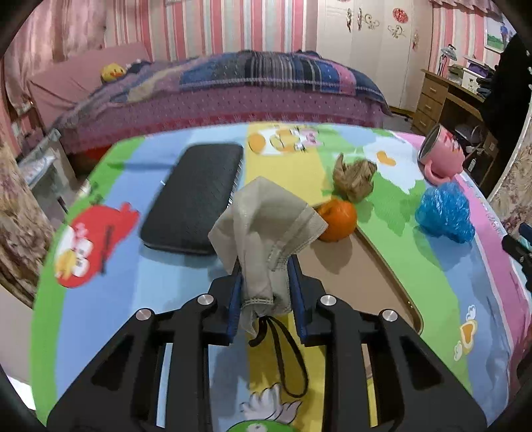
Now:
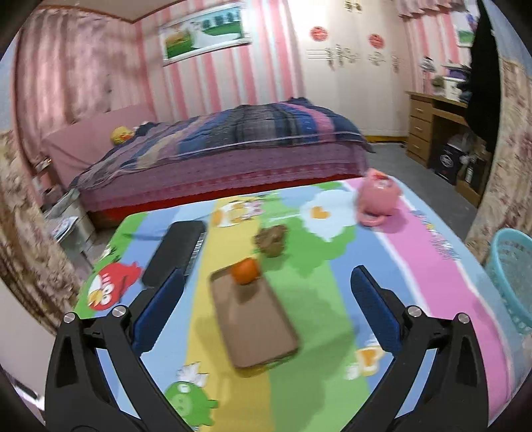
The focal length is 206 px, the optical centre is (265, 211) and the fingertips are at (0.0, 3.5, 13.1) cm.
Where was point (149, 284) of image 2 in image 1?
[153, 240]
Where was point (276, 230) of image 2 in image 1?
[367, 164]
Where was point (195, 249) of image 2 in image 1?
[235, 182]
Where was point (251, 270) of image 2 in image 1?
[352, 218]
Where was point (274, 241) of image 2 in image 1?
[366, 180]
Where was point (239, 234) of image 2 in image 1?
[298, 166]
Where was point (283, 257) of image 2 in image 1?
[366, 204]
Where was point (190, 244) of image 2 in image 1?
[225, 175]
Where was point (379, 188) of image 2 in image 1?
[447, 147]
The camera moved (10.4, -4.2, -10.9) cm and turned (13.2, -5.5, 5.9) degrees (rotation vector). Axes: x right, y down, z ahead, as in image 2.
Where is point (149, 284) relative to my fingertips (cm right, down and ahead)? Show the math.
Same point in image 1: (153, 240)
Lens distortion: too large to triangulate
Estimated depth ≈ 26.3 cm
Right of the camera ≈ -17.7 cm
Down from the camera ≈ 11.2 cm
Offset = (right, down, depth) − fingertips = (-17.7, 11.2, 26.3) − (0.0, 3.5, 13.1) = (-17.7, 7.7, 13.2) cm
Would closing now pinch that exact spot? no
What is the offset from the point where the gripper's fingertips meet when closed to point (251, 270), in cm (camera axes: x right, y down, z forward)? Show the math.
Same point in image 1: (352, 218)
Lens distortion: small
With the camera's turn undone = (352, 218) rotated by (-13.2, 5.5, -5.9) degrees = (382, 257)
Shift in x = 382 − 251 = 131 px
Pixels from centre = 382 − 265 = 117 px
Depth = (focal length × move right − pixels from centre × move ahead) / shift = (206 × 10.4 − 117 × (-10.9)) / 131 = (2142.4 − (-1275.3)) / 131 = 3417.7 / 131 = 26.1 cm
Right of the camera ≈ -1.9 cm
Down from the camera ≈ 7.8 cm
Offset = (right, down, depth) − fingertips = (-1.9, 7.8, 26.1) − (0.0, 3.5, 13.1) = (-1.9, 4.3, 13.0) cm
Would closing now pinch that exact spot? no
